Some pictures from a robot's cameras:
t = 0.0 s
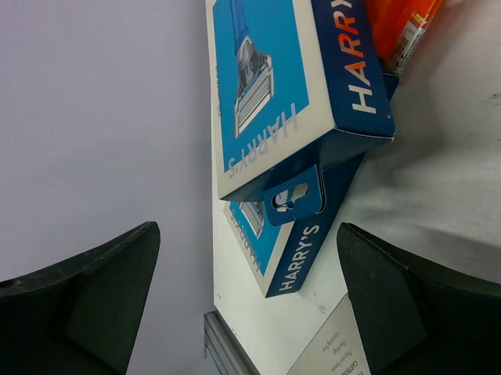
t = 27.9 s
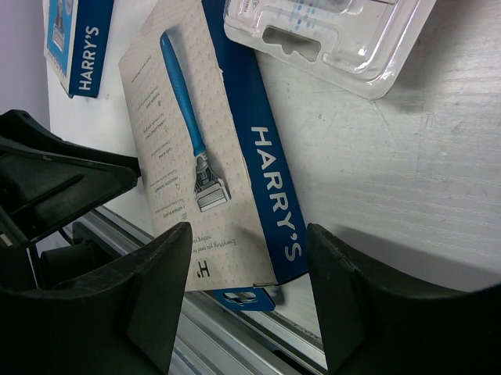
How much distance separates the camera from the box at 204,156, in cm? It's about 17.6 cm away.
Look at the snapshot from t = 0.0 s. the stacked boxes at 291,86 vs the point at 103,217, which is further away The point at 103,217 sits farther back.
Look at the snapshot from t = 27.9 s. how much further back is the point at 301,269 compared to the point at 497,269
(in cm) Just about 4.8 cm.
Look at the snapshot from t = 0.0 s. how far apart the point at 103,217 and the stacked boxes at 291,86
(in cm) My estimate is 42.4 cm.
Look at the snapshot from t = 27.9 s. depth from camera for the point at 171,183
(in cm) It's roughly 20.5 cm from the lens.
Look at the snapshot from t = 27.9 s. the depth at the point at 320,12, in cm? Close to 12.5 cm.
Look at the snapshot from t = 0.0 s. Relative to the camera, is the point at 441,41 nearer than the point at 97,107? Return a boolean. true
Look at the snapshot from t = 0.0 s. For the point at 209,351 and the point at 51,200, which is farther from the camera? That would be the point at 209,351.
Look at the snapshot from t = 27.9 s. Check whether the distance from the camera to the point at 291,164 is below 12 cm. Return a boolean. false
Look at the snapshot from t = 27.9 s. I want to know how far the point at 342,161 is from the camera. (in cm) The camera is 15.2 cm from the point at 342,161.
